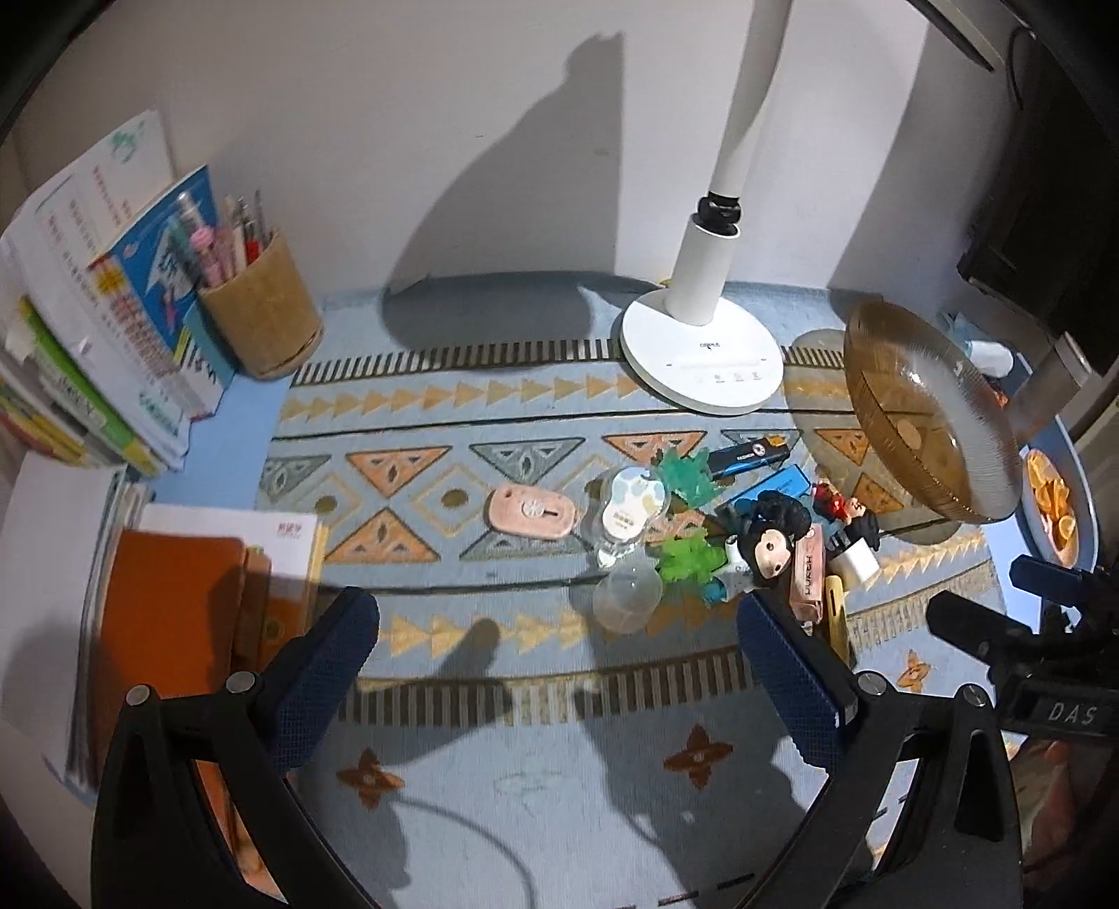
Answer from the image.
The pink oval gadget seen at (538, 512) lies at roughly 0.282 m from the camera.
The overall length of the pink oval gadget seen at (538, 512) works out to 0.060 m.
The true width of the pink oval gadget seen at (538, 512) is 0.034 m.
